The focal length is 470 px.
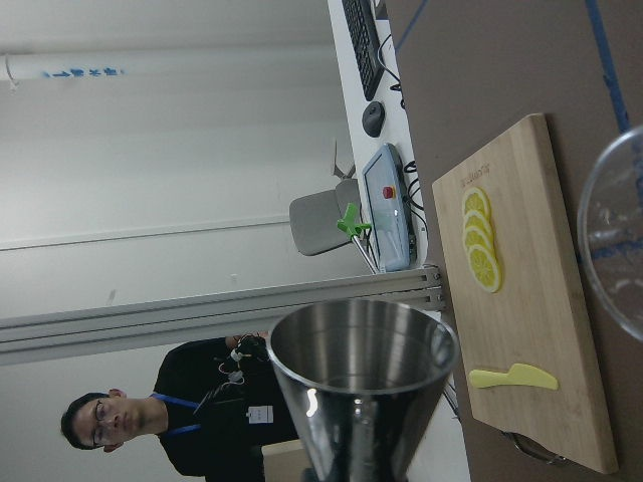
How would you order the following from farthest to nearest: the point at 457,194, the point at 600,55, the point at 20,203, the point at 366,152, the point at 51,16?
the point at 20,203 > the point at 51,16 > the point at 366,152 > the point at 457,194 > the point at 600,55

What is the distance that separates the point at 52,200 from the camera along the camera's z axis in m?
2.459

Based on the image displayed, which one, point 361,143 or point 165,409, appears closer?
point 361,143

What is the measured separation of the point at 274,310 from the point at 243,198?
80.25 inches

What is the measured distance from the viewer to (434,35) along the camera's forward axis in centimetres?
65.2

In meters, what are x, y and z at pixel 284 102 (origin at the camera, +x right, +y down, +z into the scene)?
(-0.219, -0.834, 2.764)

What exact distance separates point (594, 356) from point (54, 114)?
2.823 metres

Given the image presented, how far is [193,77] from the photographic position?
268.8 centimetres

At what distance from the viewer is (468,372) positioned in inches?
24.56

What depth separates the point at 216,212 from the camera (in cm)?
259.4

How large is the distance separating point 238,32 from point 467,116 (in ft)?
6.754

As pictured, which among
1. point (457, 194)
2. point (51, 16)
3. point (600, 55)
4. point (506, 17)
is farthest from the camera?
point (51, 16)

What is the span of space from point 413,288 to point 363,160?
0.745 m

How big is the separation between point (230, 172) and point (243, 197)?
0.162 meters

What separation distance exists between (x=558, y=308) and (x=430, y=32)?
0.430 meters

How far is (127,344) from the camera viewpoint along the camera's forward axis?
0.629 m

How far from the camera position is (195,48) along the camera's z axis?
2372 mm

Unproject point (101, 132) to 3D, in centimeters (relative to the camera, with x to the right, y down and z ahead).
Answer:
(-120.4, -61.3, 255.8)

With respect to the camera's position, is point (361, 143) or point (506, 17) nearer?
point (506, 17)

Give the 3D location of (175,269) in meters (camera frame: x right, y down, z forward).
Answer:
(-0.787, 0.139, 2.511)

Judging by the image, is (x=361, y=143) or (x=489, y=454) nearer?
(x=489, y=454)

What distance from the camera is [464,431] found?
0.700 meters

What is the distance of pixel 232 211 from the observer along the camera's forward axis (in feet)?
8.566
